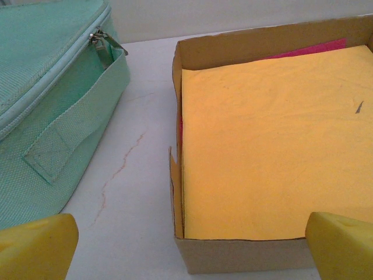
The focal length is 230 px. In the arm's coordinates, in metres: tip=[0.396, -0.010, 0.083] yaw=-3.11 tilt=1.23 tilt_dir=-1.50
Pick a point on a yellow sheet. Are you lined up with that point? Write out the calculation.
Yellow sheet: at (273, 146)
Spot straight below the gripper: (194, 242)
Error right in the image ≈ 0.061 m
Error up in the image ≈ 0.080 m
Image right, in the arm's axes = (cos(yaw), sin(yaw)) = (cos(-3.11), sin(-3.11)) = (-1.000, -0.032)
Image up, in the arm's axes = (-sin(yaw), cos(yaw)) = (0.032, -1.000)
Move = error right × image right + error up × image up = 0.061 × (-1.000, -0.032) + 0.080 × (0.032, -1.000) = (-0.058, -0.082) m
New position = tip + move = (0.396, -0.010) + (-0.058, -0.082) = (0.338, -0.092) m
Distance to move = √((-0.058)² + (-0.082)²) = 0.100 m
Lined up (within 0.02 m)? 0.100 ≥ 0.02, so no
